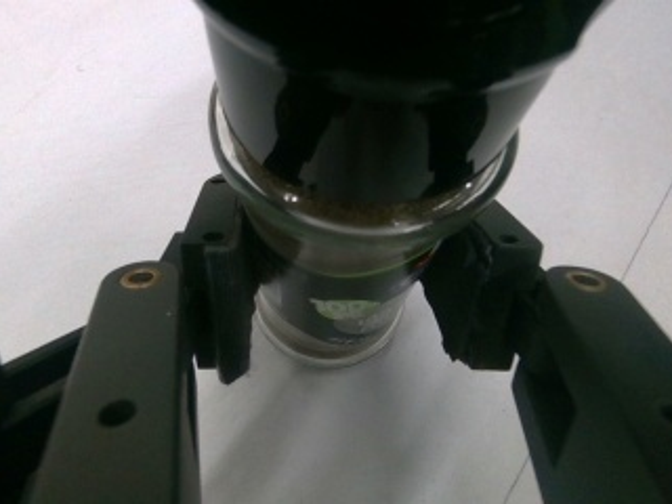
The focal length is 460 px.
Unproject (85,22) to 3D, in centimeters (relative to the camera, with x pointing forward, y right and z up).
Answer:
(17.6, -10.1, 9.2)

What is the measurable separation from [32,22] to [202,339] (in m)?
0.183

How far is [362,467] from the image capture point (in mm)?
114

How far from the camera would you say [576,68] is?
0.602 feet

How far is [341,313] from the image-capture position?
0.257 feet

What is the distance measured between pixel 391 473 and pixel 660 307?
94 mm

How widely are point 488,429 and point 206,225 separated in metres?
0.094

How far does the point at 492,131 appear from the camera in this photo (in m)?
0.042

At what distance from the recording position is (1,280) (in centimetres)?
12.7

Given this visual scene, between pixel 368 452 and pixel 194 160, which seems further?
pixel 194 160

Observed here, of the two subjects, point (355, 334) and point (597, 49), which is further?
point (597, 49)

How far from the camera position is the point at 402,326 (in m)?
0.131

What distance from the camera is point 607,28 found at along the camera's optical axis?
0.642 feet

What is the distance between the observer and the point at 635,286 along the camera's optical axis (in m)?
0.142

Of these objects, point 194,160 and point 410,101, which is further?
point 194,160

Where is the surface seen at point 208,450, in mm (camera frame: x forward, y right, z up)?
(112, -32, -50)

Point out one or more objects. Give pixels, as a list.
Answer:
- small glass jar (341, 305)

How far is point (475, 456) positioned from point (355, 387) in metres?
0.034
